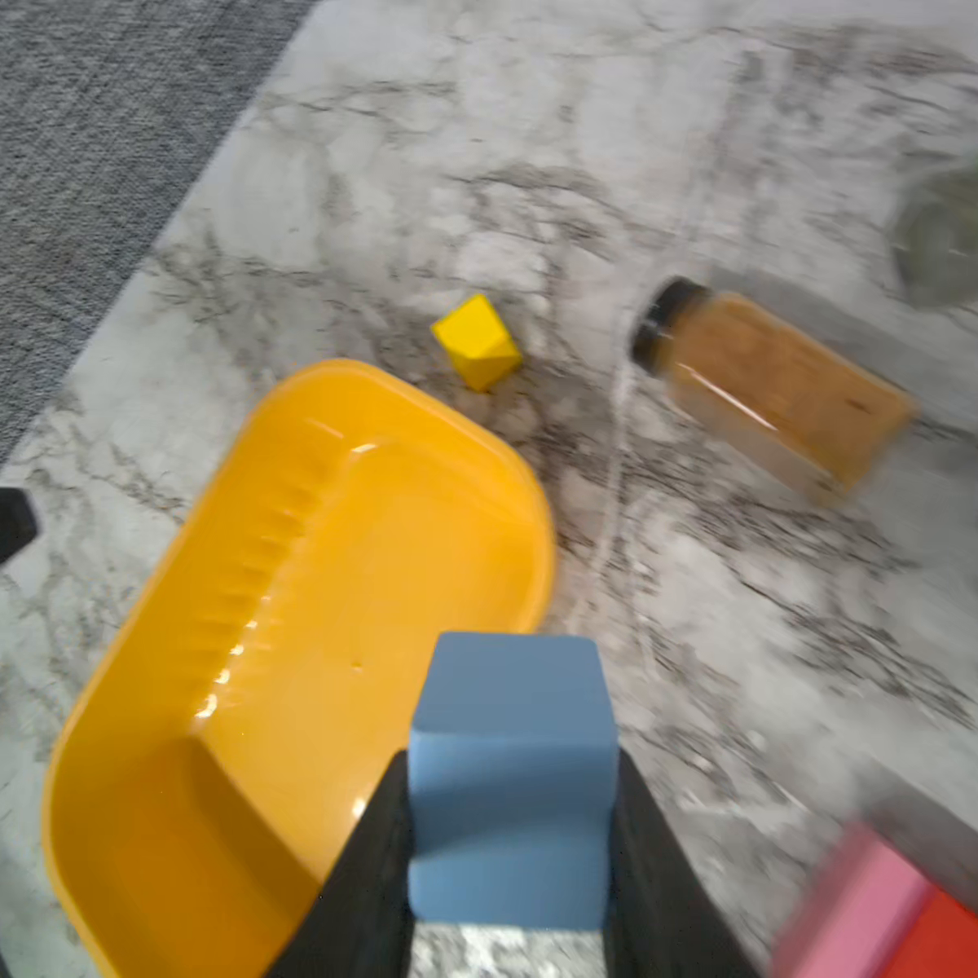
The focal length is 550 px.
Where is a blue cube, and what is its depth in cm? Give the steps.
Pixel: (512, 755)
Opposite edges: (408, 776), (615, 784)
Size in pixels = sqrt((615 - 408)^2 + (784 - 776)^2) = 207 px
Real size: about 2.9 cm
Depth = focal length * real size / size in pixels = 550 * 2.9 / 207 = 7.7 cm
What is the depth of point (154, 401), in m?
0.380
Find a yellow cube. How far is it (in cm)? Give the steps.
Pixel: (474, 337)
Opposite edges: (452, 362), (504, 327)
Size in pixels = sqrt((504 - 452)^2 + (362 - 327)^2) = 63 px
Real size: about 3.2 cm
Depth = focal length * real size / size in pixels = 550 * 3.2 / 63 = 27.9 cm
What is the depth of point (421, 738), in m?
0.077
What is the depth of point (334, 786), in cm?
26.7
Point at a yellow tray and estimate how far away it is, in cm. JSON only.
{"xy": [365, 535], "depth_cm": 30.1}
